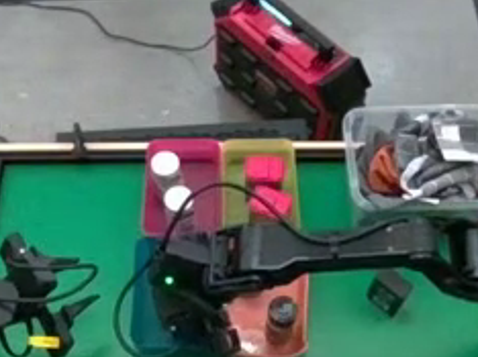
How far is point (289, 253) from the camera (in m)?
0.738
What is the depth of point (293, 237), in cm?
74.6
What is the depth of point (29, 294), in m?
0.823
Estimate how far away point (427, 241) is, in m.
0.701
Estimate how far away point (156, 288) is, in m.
0.859
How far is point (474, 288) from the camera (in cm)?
72.3
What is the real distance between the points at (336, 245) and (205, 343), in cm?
25.1
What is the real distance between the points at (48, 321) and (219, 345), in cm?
23.4
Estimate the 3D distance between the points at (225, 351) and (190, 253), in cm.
17.9
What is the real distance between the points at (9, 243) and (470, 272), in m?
0.593
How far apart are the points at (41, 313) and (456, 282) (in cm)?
53.1
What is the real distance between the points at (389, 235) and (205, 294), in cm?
25.7
